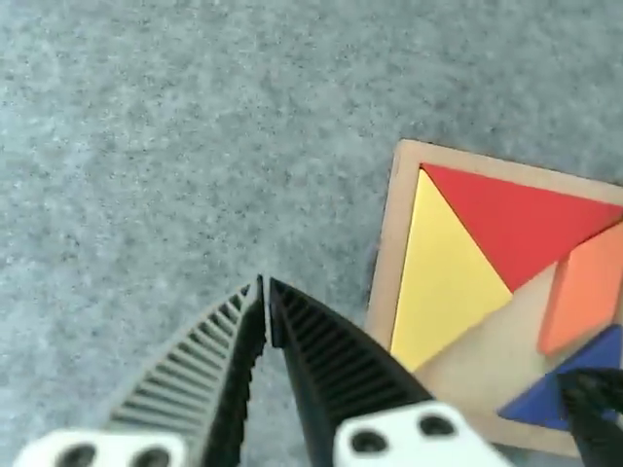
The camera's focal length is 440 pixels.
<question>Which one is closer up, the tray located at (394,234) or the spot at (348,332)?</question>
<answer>the spot at (348,332)</answer>
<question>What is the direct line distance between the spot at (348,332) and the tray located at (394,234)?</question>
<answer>0.094 meters</answer>
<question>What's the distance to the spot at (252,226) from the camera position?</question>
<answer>0.195 meters</answer>
